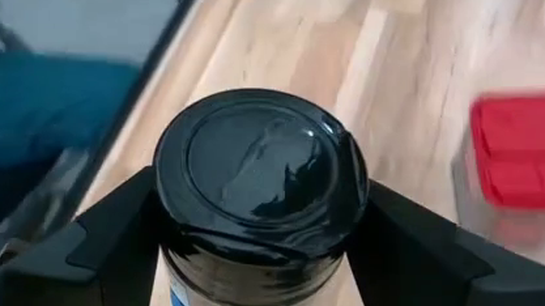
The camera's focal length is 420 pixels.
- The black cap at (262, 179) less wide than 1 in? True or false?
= false
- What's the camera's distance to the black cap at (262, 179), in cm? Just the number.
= 8
